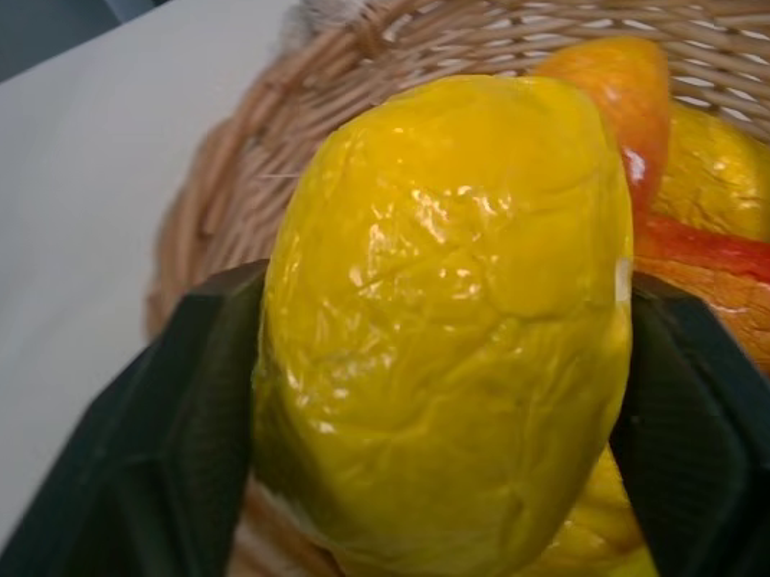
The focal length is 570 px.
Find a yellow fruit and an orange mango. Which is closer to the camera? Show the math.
Yellow fruit: pixel (449, 318), depth ~ 6.7 cm
Orange mango: pixel (622, 101), depth ~ 16.0 cm
Comparison: 6.7 < 16.0
Closer to the camera: yellow fruit
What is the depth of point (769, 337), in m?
0.140
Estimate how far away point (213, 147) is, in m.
0.163
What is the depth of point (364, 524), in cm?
7.0
